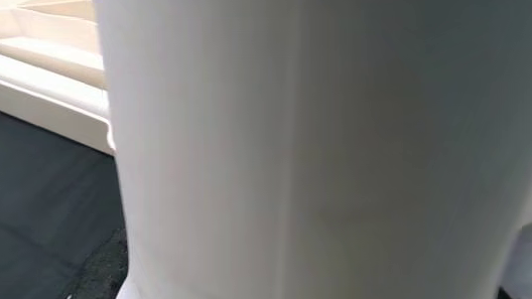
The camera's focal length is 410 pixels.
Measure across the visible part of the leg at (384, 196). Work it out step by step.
Physical span ~ 6.4 cm
Edge pixels: (122, 196), (527, 196)
Span in pixels = 527 - 122 = 405 px
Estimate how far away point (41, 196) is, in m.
0.276
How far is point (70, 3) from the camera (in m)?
0.465
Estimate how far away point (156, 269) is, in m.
0.062
